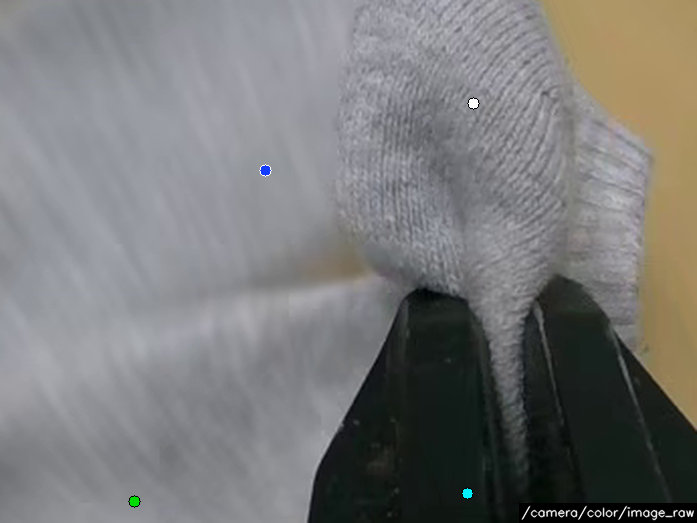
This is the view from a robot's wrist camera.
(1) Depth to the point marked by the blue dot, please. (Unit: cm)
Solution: The depth of the point marked by the blue dot is 14.8 cm.
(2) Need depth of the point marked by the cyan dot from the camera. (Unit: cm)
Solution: The distance from the camera to the point marked by the cyan dot comes out to 6.2 cm.
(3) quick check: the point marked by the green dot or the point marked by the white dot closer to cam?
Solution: Between the point marked by the green dot and the point marked by the white dot, the lens is nearest to the point marked by the white dot.
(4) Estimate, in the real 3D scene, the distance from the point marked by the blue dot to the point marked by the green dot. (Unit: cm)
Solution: The vector from the point marked by the blue dot to the point marked by the green dot has a length of 6.1 cm.
